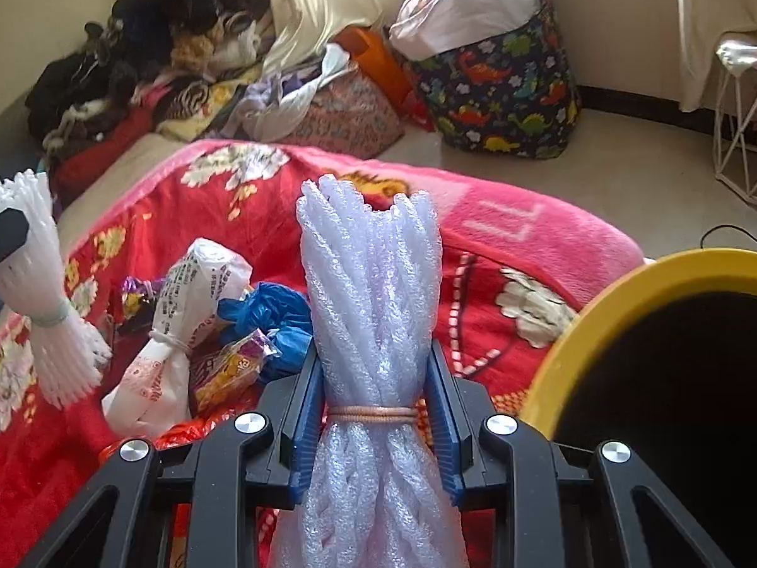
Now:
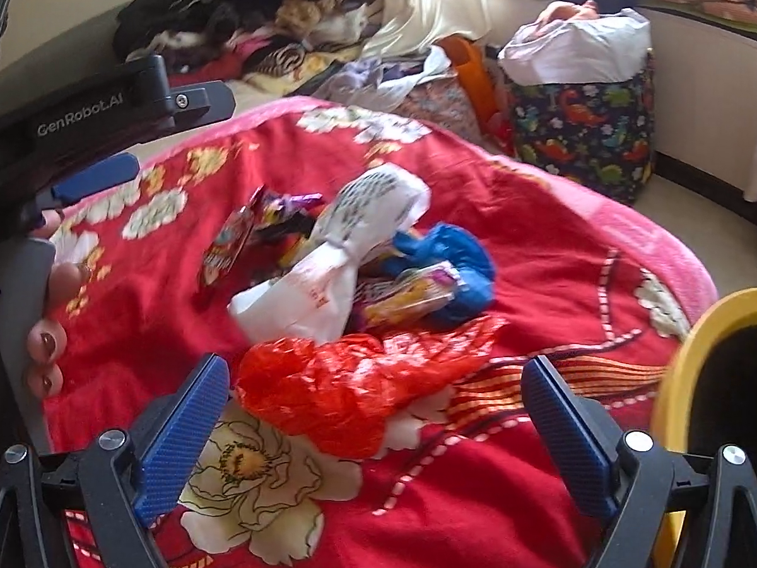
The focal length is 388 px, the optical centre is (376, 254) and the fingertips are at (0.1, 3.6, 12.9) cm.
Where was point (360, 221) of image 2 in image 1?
[175, 310]
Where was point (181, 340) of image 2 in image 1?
[86, 439]
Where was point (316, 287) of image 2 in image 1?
[146, 385]
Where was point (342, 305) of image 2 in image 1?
[178, 392]
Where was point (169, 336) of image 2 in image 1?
[79, 436]
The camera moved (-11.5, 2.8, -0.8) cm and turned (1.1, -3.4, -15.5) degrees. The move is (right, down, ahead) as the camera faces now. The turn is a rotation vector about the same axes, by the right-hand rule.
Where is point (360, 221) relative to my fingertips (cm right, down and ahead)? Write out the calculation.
Same point in image 1: (175, 310)
Lens distortion: too large to triangulate
Depth by eye ≈ 24.8 cm
Right of the camera = (x − centre x) × depth ÷ focal length = (360 − 376) × 24.8 ÷ 388 = -1.0 cm
Down from the camera = (y − centre y) × depth ÷ focal length = (221 − 254) × 24.8 ÷ 388 = -2.1 cm
From the fingertips = (right, down, depth) − fingertips = (-1.0, -2.1, 24.8) − (0.1, 3.6, 12.9) = (-1.1, -5.7, 11.9) cm
Between the fingers? no
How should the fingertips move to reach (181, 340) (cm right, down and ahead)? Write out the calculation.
Same point in image 1: (86, 439)
Lens distortion: too large to triangulate
Depth by eye ≈ 24.0 cm
Right of the camera ≈ -13.5 cm
Down from the camera ≈ 5.9 cm
From the fingertips = (right, down, depth) − fingertips = (-13.5, 5.9, 24.0) − (0.1, 3.6, 12.9) = (-13.6, 2.3, 11.1) cm
Between the fingers? no
